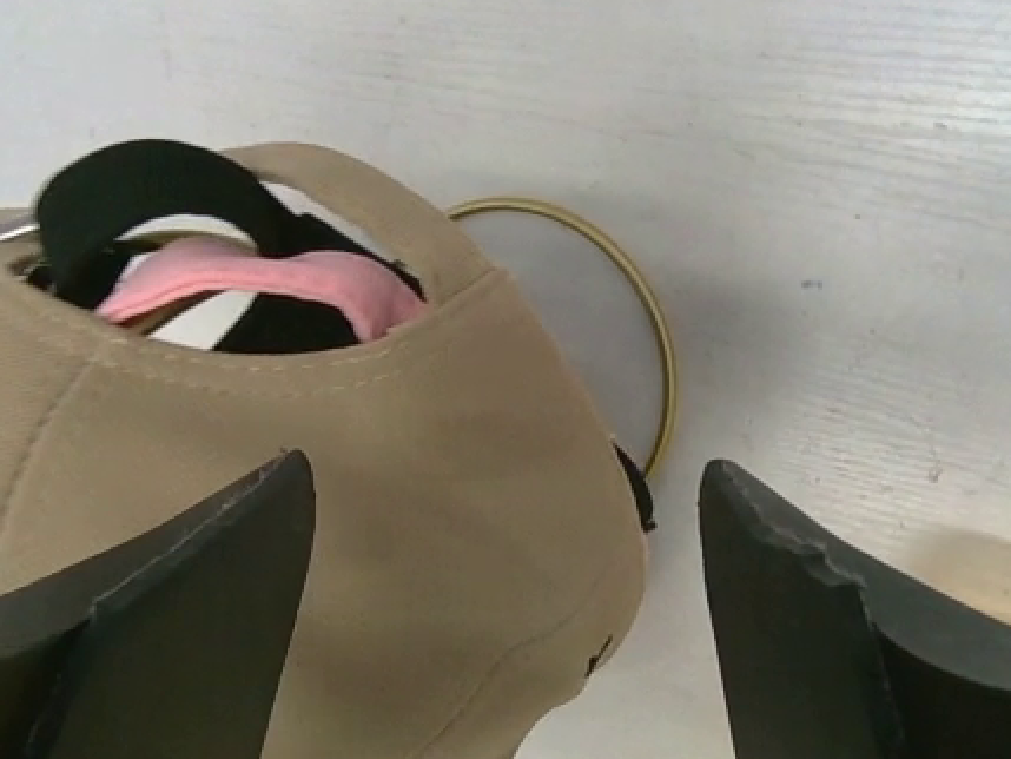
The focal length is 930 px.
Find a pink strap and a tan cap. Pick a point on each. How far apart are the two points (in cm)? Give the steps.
Pink strap: at (199, 265), depth ≈ 16.7 cm
Tan cap: at (15, 434), depth ≈ 15.6 cm
Offset in the image plane ≈ 4.1 cm
Depth offset = 16.7 − 15.6 = 1.1 cm
Total distance = √(offset in the image plane² + depth offset²) = √(4.1² + 1.1²) = 4.2 cm
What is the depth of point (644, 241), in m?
0.347
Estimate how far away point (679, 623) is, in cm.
37.1
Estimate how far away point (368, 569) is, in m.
0.170
